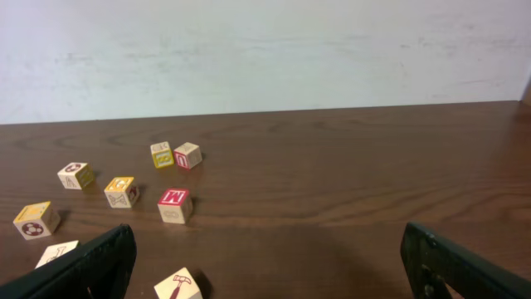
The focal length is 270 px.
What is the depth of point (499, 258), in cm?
27.0
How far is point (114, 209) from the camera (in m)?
0.360
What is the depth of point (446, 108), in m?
0.585
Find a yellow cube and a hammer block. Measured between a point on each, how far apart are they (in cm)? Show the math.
Yellow cube: at (161, 150), depth: about 43.1 cm
Hammer block: at (177, 286), depth: about 23.5 cm
Offset across the image: about 14.7 cm
Depth offset = 43.1 - 23.5 = 19.6 cm
Distance = sqrt(offset across the image^2 + depth offset^2) = sqrt(14.7^2 + 19.6^2) = 24.5 cm
